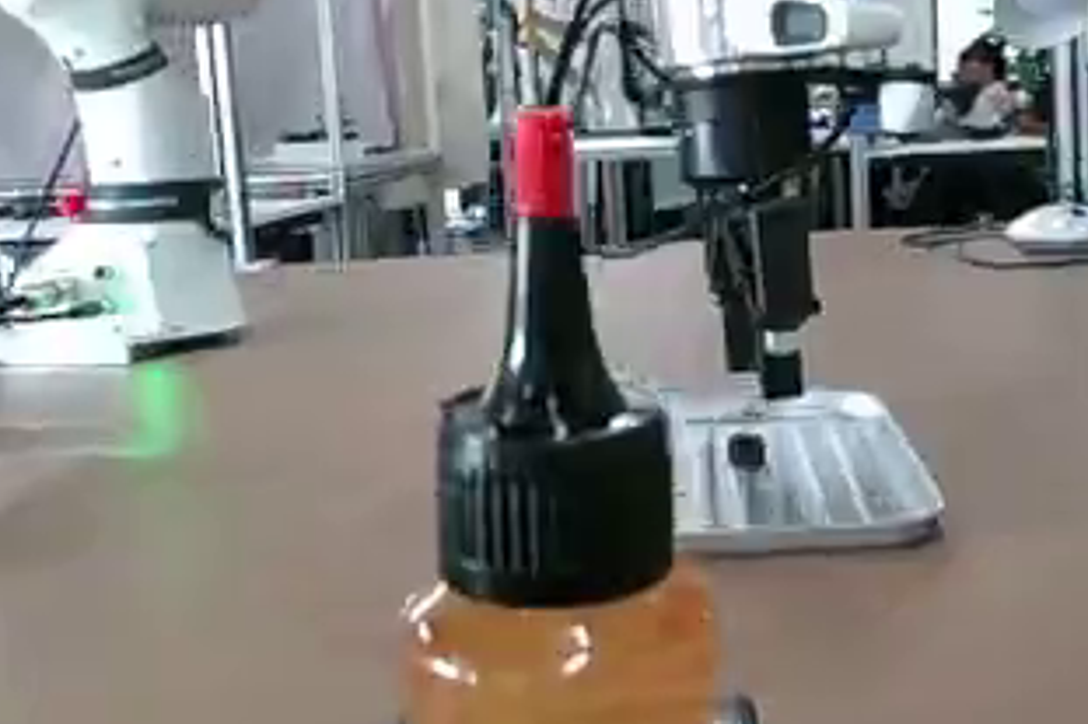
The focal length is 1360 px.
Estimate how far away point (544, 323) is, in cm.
11.8
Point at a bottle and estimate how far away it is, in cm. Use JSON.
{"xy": [561, 641], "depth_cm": 11.5}
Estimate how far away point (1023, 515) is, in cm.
62.9
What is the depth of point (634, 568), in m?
0.117
